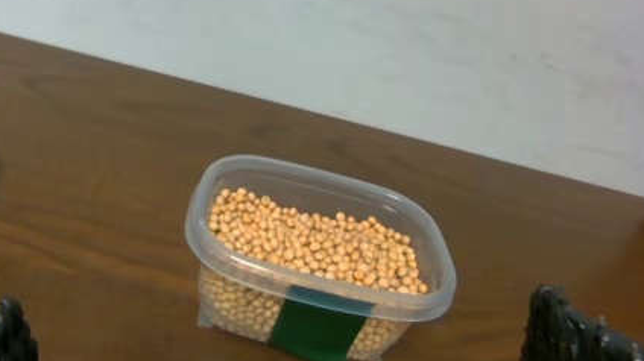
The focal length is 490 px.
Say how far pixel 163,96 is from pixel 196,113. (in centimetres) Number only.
4.7
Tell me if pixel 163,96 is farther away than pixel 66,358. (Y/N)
Y
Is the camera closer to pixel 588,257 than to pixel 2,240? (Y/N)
N
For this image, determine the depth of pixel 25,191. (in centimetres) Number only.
34.6
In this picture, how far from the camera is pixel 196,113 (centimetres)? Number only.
53.2
